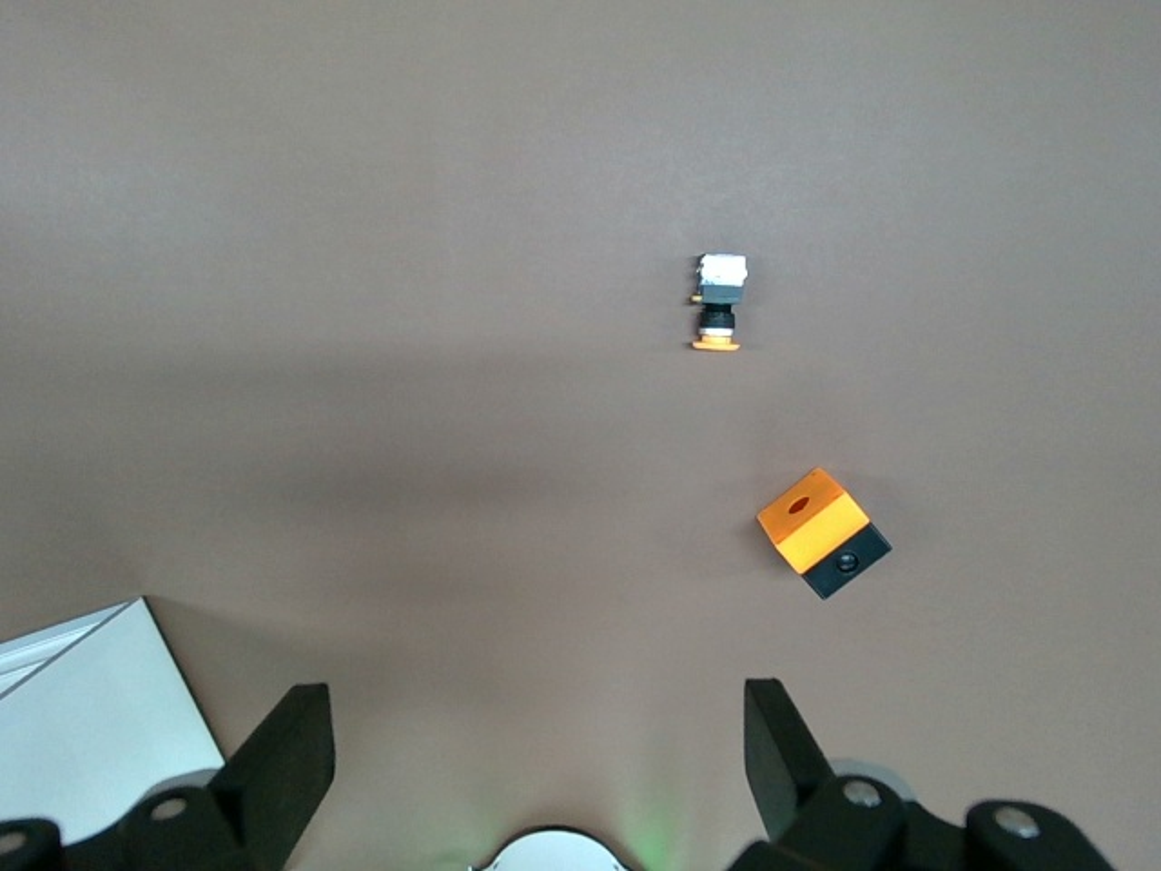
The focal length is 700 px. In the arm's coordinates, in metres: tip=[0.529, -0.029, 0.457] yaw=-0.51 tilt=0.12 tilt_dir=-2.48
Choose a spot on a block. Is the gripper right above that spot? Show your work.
Block: pixel (820, 530)
Going straight down, the gripper lands at: (591, 387)
Offset right in the picture ≈ 0.185 m
Offset up in the picture ≈ -0.105 m
Picture right, in the arm's axes = (cos(yaw), sin(yaw)) = (cos(-0.51), sin(-0.51)) = (0.873, -0.488)
Picture up, in the arm's axes = (-sin(yaw), cos(yaw)) = (0.488, 0.873)
Move = offset right · picture right + offset up · picture up = 0.185 · (0.873, -0.488) + (-0.105) · (0.488, 0.873) = (0.110, -0.182) m
New position = tip + move = (0.529, -0.029) + (0.110, -0.182) = (0.639, -0.211) m
Distance to move = √(0.110² + (-0.182)²) = 0.213 m
Lined up (within 0.02 m)? 0.213 ≥ 0.02, so no
